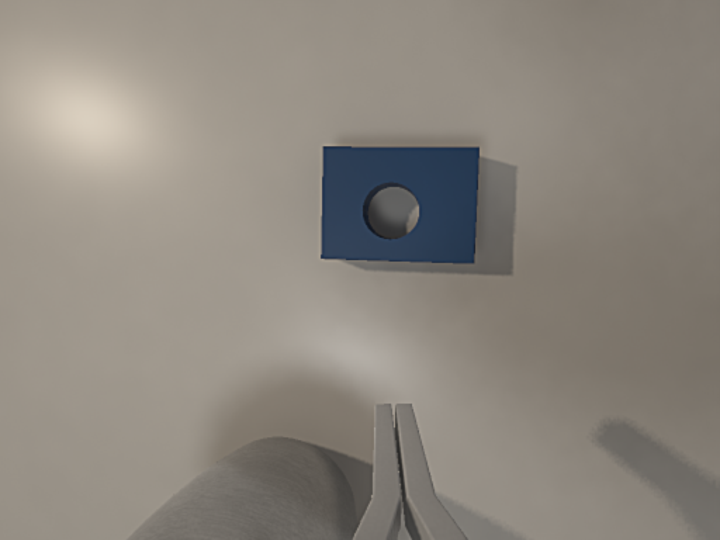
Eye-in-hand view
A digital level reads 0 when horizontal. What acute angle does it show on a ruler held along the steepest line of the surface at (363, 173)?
0 deg
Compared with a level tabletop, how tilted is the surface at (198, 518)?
89 deg
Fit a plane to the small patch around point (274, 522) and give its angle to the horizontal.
89 deg
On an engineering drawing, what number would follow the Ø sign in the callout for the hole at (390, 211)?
23 mm
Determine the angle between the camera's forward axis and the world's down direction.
9 deg
